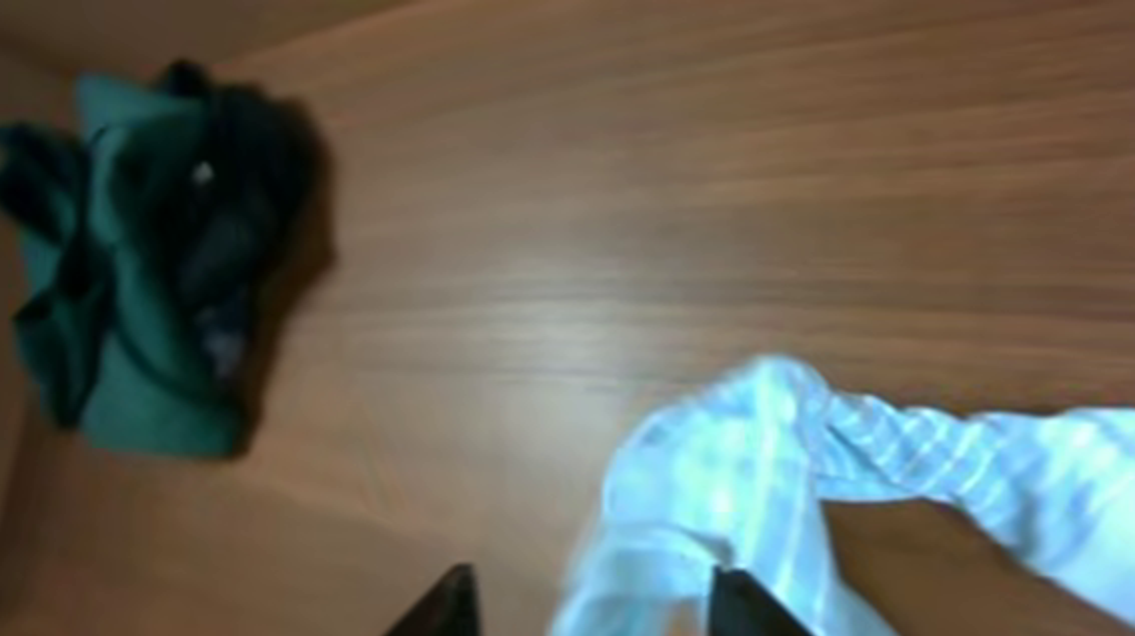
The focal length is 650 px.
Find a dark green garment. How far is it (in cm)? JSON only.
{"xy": [111, 351], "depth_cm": 45.6}
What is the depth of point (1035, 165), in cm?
26.4
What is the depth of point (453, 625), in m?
0.075
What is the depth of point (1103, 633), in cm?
22.8
